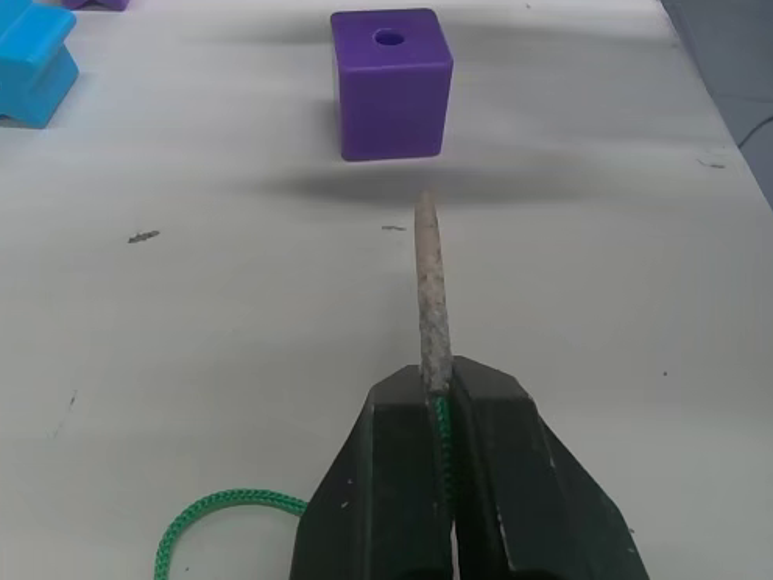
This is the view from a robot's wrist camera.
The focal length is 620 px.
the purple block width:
2.9 centimetres
